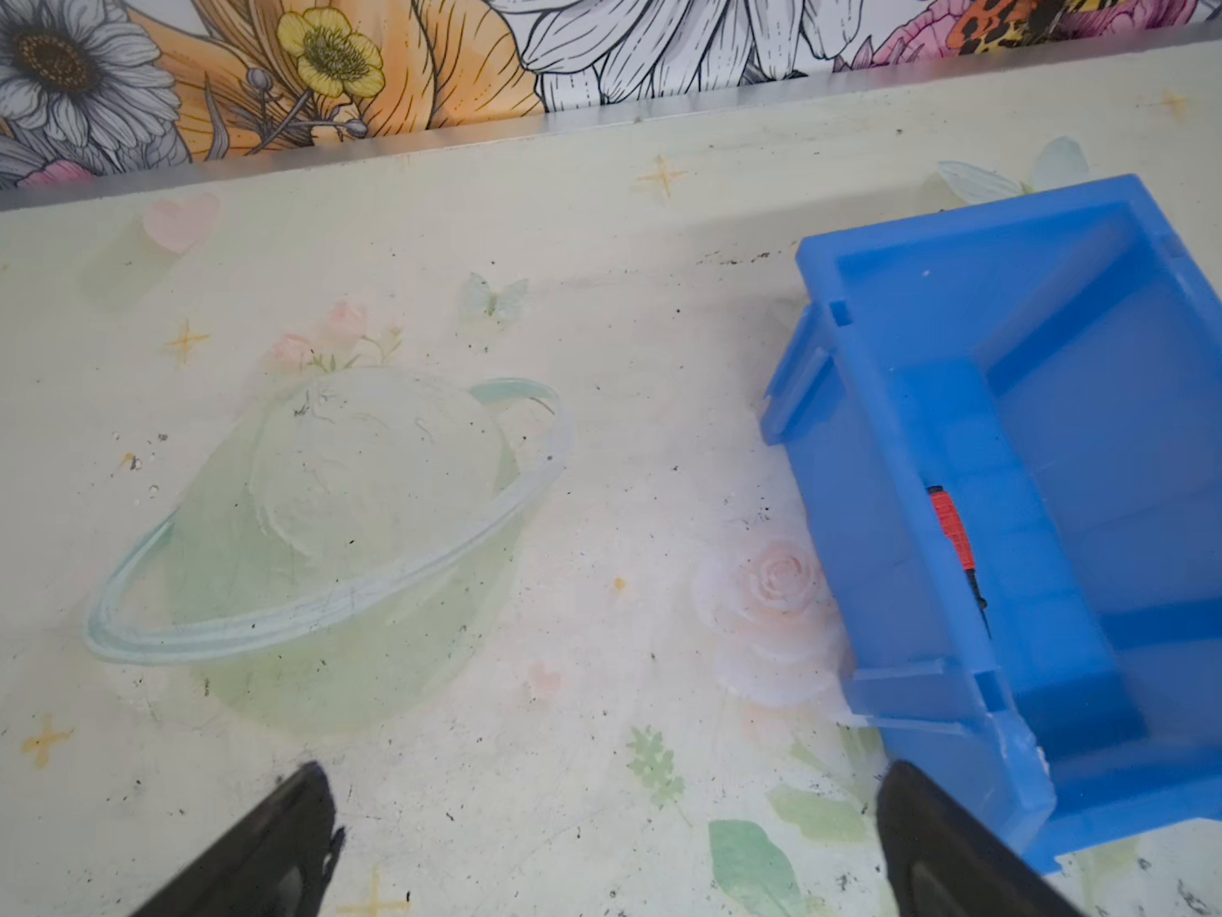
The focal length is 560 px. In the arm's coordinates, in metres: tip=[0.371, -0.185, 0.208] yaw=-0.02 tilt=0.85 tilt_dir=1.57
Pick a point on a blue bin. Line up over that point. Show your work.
Blue bin: pixel (1185, 670)
Where the gripper would land: (614, 755)
Gap right in the image ≈ 0.254 m
Gap up in the image ≈ 0.031 m
Image right, in the arm's axes = (cos(yaw), sin(yaw)) = (cos(-0.02), sin(-0.02)) = (1.000, -0.020)
Image up, in the arm's axes = (-sin(yaw), cos(yaw)) = (0.020, 1.000)
Move = gap right × image right + gap up × image up = 0.254 × (1.000, -0.020) + 0.031 × (0.020, 1.000) = (0.255, 0.026) m
Target = tip + move = (0.371, -0.185) + (0.255, 0.026) = (0.626, -0.159) m
Length of the move = √(0.255² + 0.026²) = 0.256 m
Lined up already (within 0.02 m)? 0.256 ≥ 0.02, so no
